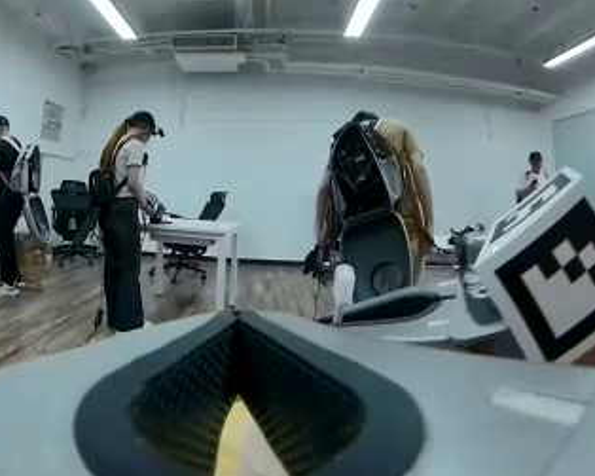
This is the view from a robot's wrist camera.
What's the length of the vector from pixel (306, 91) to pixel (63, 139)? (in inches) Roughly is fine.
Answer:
About 136 in.
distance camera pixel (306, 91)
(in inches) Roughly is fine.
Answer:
About 140 in.
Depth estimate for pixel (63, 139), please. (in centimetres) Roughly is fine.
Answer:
About 288 cm.
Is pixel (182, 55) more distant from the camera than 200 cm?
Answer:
Yes.
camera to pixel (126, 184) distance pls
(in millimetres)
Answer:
About 1565 mm.
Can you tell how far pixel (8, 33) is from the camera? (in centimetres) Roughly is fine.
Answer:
About 149 cm.
